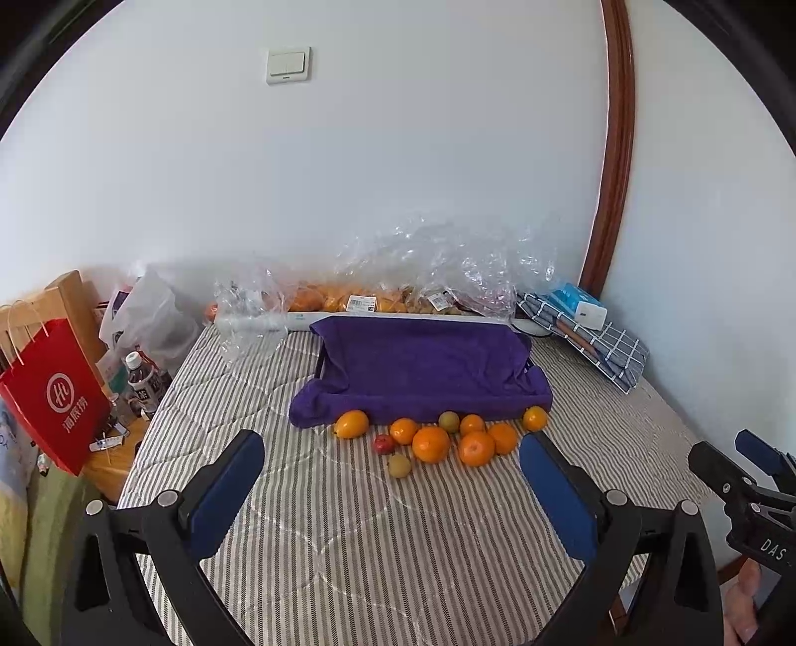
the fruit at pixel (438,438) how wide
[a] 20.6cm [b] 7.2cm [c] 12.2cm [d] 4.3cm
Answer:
[d] 4.3cm
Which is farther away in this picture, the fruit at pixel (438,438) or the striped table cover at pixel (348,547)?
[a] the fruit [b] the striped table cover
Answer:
[a] the fruit
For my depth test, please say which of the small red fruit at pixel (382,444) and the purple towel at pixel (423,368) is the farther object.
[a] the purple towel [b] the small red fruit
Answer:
[a] the purple towel
